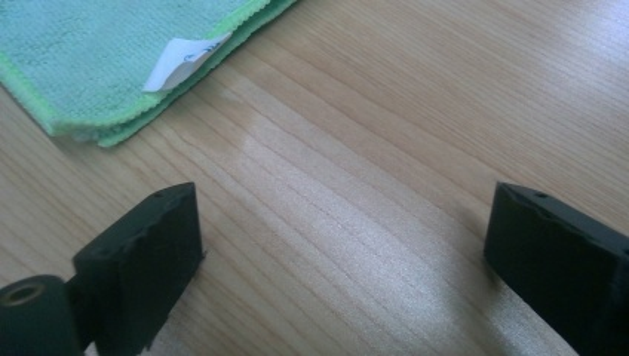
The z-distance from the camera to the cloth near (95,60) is 12.1 centimeters.
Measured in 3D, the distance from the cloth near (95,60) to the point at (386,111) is 11.1 centimeters.
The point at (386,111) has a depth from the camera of 12.2 centimeters.
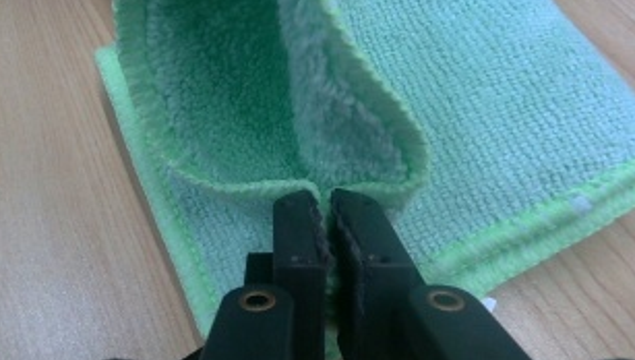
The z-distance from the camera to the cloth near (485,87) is 10.6 centimeters.
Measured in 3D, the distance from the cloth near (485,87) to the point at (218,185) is 6.4 centimeters.
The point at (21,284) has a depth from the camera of 12.2 centimeters.
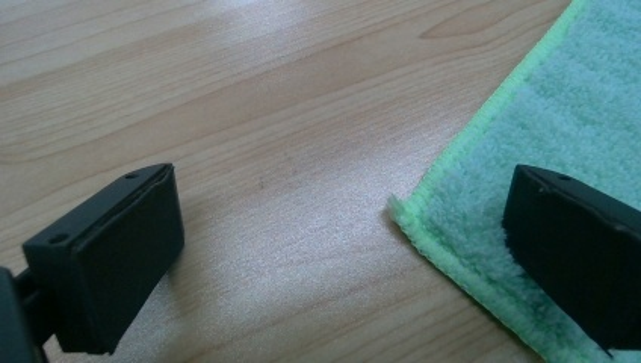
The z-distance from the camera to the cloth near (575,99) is 10.4 centimeters.
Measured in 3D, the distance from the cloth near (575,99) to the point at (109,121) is 15.3 centimeters.
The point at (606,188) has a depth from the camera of 9.1 centimeters.
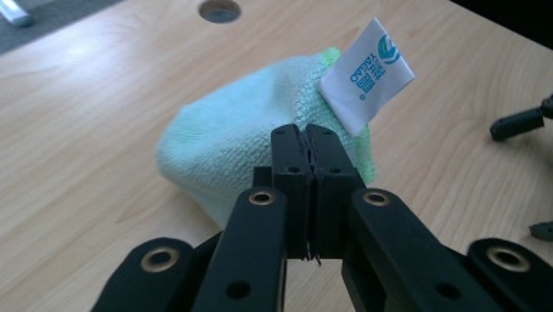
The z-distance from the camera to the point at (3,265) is 20.0 centimeters.
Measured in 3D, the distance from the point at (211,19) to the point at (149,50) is 8.4 centimeters.
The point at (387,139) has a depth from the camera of 28.4 centimeters.
